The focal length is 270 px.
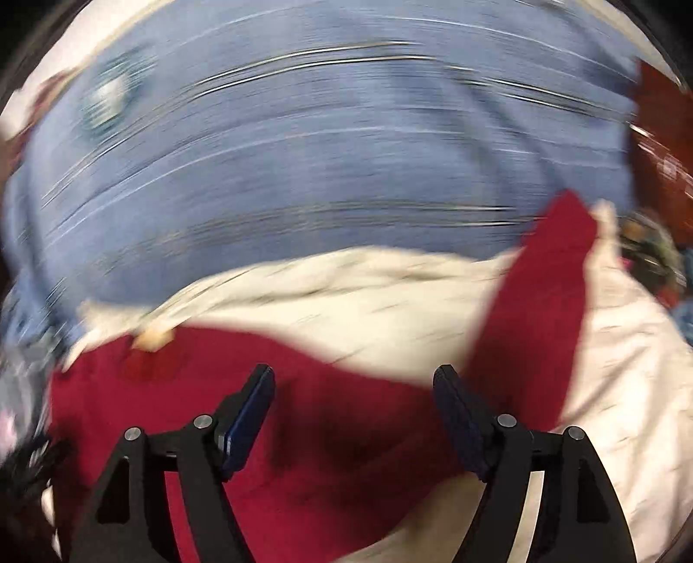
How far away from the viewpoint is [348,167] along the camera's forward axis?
0.209 metres

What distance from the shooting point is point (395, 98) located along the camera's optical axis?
177mm

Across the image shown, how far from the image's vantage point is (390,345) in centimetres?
19.4

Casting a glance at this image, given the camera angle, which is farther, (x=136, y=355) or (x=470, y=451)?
(x=136, y=355)

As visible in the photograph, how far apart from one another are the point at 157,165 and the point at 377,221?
0.241 m

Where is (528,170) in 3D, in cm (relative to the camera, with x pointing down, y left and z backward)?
(-12.3, -17.2, -19.5)

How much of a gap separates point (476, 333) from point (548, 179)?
0.185m

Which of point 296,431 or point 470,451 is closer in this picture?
point 470,451

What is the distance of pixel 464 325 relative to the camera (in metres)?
0.192

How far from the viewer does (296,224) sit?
233 millimetres

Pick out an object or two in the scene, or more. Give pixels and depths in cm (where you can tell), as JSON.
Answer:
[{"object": "quilt", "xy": [346, 303], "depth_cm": 23.8}, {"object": "long red strip", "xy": [545, 303]}, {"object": "pillow", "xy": [302, 151], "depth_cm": 20.4}]

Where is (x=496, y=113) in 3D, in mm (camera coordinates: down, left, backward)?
(-165, -130, -171)

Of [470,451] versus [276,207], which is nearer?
[470,451]

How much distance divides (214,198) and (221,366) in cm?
15.6

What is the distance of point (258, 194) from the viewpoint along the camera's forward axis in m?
0.220

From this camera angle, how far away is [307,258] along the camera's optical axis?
24.9cm

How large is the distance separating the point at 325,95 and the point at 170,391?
292mm

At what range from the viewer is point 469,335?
18.3cm
